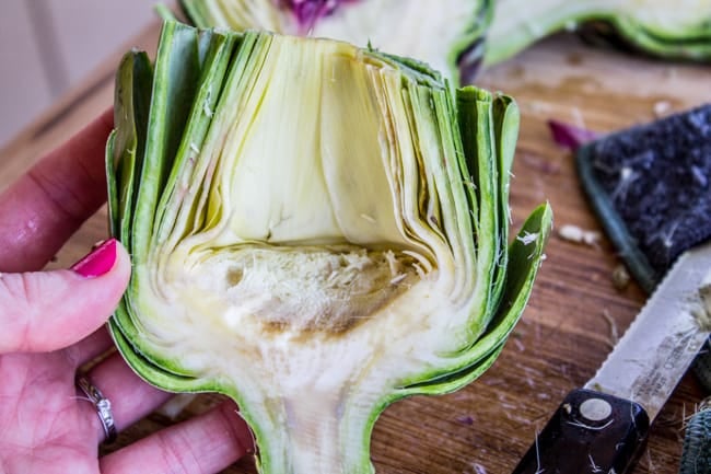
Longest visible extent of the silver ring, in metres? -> Roughly 0.018 m
